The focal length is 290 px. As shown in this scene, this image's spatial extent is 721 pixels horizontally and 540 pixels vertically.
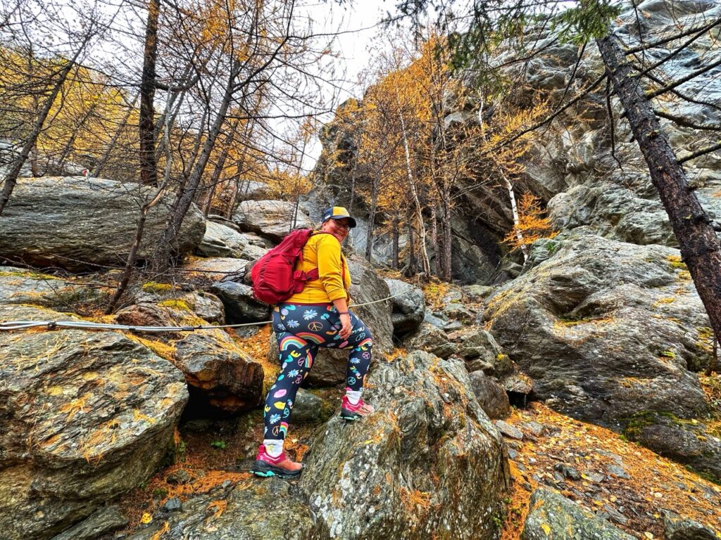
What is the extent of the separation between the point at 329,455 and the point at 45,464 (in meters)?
2.17

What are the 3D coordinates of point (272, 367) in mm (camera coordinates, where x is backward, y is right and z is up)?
(-4750, -1432, -1580)

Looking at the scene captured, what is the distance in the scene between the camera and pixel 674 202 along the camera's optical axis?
12.1ft

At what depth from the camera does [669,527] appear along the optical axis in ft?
9.91

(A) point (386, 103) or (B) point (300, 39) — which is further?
(A) point (386, 103)

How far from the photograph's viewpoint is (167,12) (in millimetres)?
4570

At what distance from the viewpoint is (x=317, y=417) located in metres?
4.11

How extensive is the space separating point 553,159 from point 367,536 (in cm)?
2349

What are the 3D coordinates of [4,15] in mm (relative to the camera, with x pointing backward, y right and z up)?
(-5074, -6160, 4405)

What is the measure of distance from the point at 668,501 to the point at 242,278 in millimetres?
7607

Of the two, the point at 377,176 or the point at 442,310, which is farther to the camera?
the point at 377,176

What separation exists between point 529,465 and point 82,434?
5057mm

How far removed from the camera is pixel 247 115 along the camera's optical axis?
618cm

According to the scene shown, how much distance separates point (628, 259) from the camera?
24.4 feet

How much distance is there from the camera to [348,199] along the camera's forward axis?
29047mm

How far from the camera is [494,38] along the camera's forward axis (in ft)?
16.4

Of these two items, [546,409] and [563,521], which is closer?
[563,521]

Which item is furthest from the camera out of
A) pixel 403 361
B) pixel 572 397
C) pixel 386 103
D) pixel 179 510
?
pixel 386 103

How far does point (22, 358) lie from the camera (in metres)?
2.36

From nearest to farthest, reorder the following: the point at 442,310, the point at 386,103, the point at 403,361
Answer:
the point at 403,361 → the point at 442,310 → the point at 386,103

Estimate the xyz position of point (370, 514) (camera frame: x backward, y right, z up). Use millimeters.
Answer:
(-2453, 80, -2047)

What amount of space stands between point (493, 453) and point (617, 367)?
12.2 ft

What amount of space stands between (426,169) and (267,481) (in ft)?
56.4
